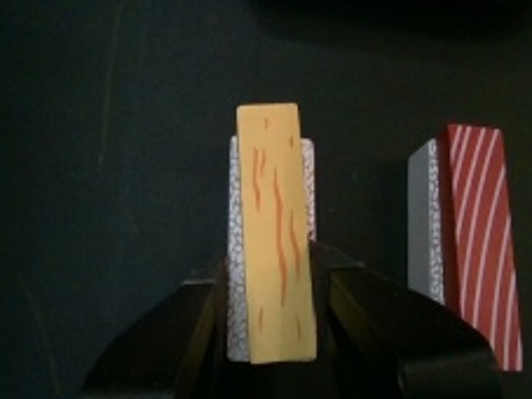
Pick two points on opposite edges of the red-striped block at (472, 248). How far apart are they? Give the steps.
Actual span ≈ 2.6 cm
Endpoints: (444, 251), (511, 245)
Span in the image = √((511 − 444)² + (251 − 245)²) = 67 px
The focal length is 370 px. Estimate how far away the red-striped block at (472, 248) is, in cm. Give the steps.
Depth = focal length × actual span / span in the image = 370 × 2.6 / 67 = 14.4 cm
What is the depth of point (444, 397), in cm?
7.1
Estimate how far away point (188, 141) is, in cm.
17.2
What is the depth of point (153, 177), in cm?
16.9
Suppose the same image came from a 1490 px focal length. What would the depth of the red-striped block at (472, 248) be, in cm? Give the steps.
Depth = focal length × actual span / span in the image = 1490 × 2.6 / 67 = 57.8 cm
